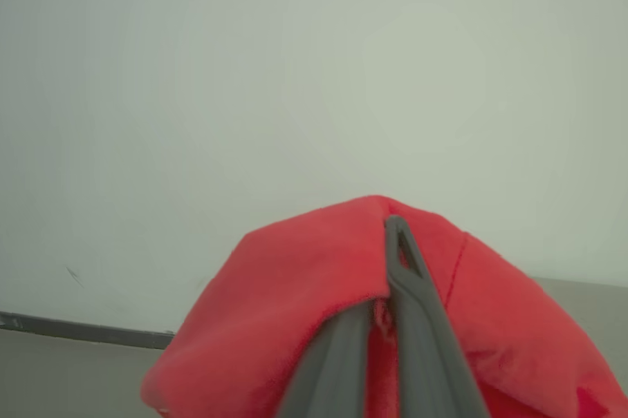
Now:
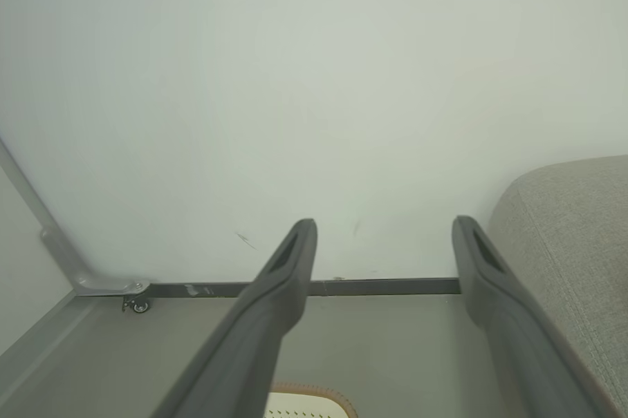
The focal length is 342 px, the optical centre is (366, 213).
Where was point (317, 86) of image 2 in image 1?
[186, 148]
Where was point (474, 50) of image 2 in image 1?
[326, 158]
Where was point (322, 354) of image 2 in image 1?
[127, 413]
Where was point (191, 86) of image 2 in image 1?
[55, 113]
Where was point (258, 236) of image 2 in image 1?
[90, 274]
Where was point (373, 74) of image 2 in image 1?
[240, 154]
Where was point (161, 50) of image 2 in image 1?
[33, 72]
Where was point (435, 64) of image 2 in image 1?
[293, 160]
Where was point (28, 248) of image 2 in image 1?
out of view
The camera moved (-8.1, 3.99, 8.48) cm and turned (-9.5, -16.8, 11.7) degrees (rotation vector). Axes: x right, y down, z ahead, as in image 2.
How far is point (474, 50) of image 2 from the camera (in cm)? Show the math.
In image 1: (326, 158)
Lens distortion: small
Corrected for the turn = (326, 158) rotated by (9.5, 16.8, -11.7) degrees = (410, 97)
Shift in x = 410 - 474 = -64 px
Pixels from centre = 410 - 366 = 44 px
Depth = (focal length * move right - pixels from centre * move ahead) / shift = (342 * (-8.1) - 44 * 8.48) / (-64) = (-2770.2 - 373.12) / (-64) = -3143.32 / (-64) = 49.1 cm
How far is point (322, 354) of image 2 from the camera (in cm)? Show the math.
In image 1: (127, 413)
Lens distortion: too large to triangulate
Depth: about 68.2 cm
